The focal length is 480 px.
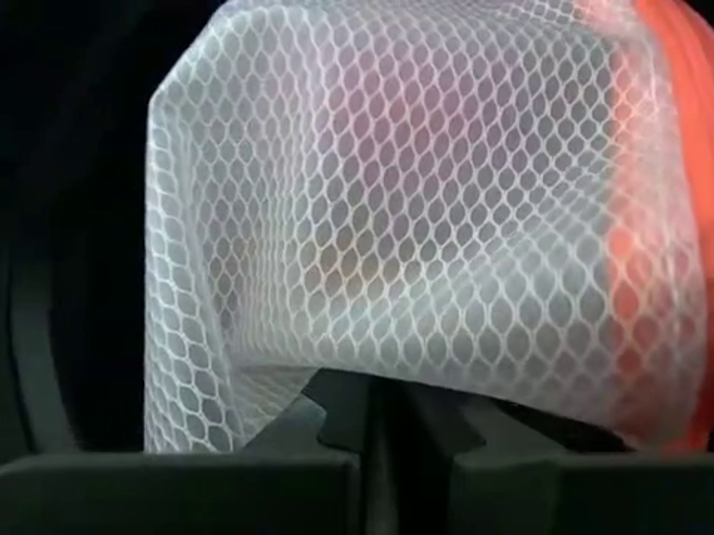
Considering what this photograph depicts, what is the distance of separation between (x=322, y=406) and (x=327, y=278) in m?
0.027

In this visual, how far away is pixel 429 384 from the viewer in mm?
77

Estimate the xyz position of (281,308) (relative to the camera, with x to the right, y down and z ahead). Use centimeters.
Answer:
(-1.4, 0.8, 9.1)

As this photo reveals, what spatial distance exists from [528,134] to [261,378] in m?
0.070

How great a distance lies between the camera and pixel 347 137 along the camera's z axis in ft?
0.302

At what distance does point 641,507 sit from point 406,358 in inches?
1.76

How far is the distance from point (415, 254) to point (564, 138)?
0.121 ft

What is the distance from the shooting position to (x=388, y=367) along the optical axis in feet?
0.263

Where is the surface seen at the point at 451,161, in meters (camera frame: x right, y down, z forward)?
(0.018, -0.020, 0.093)

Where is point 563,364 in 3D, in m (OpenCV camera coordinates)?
(0.032, 0.015, 0.077)

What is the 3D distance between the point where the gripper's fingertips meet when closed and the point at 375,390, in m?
0.026

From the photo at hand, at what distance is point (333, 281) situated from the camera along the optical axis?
89 mm

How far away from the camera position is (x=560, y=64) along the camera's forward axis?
0.321ft

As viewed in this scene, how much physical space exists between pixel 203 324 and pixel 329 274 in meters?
0.029

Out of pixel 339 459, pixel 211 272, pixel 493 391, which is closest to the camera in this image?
pixel 339 459

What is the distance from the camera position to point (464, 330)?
79mm

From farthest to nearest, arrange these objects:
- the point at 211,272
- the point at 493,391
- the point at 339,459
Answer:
the point at 211,272 → the point at 493,391 → the point at 339,459

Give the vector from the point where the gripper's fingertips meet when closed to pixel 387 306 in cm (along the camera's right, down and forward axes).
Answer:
(0.1, -1.3, -2.4)

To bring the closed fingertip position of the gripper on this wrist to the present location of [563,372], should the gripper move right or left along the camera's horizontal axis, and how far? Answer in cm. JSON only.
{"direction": "right", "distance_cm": 2.8}

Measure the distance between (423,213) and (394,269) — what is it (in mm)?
12

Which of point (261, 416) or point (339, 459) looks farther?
point (261, 416)

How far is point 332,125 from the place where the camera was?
3.63 inches

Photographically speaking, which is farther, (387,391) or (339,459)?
(387,391)

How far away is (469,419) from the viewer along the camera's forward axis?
67 millimetres

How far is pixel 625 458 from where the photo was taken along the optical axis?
0.119 ft

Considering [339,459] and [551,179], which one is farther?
[551,179]
